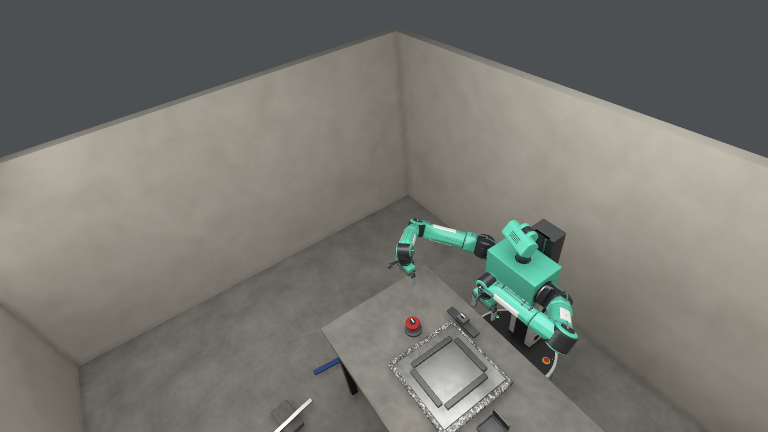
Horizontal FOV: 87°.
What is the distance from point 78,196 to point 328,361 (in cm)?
200.7

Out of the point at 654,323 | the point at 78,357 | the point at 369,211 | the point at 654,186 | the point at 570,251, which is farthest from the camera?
the point at 369,211

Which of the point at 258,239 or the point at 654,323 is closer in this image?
the point at 654,323

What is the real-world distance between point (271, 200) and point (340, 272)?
2.899 ft

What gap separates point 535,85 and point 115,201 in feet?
9.19

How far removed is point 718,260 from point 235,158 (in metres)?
3.01

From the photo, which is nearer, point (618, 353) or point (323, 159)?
point (618, 353)

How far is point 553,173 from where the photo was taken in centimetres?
256.7

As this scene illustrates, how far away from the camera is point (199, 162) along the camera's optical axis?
2.93 meters

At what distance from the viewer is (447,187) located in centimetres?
368.8

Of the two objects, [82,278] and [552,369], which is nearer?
[552,369]

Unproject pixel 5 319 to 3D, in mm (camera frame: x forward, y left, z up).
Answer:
(2625, 2439, -667)

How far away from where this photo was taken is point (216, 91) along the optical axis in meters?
2.75

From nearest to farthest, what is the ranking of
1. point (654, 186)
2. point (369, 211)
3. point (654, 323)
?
1. point (654, 186)
2. point (654, 323)
3. point (369, 211)

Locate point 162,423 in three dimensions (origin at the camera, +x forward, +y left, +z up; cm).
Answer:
(282.2, 153.4, -143.7)

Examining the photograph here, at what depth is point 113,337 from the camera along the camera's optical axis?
327.0 cm

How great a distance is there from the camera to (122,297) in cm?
313.5

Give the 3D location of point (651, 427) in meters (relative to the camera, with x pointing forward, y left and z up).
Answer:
(2.502, -1.643, -1.299)

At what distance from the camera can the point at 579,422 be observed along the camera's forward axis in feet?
6.06

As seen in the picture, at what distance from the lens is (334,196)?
3.83 m

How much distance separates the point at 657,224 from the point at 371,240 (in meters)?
2.40

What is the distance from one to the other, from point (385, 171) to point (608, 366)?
2462mm

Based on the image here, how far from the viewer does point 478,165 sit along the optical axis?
124.71 inches
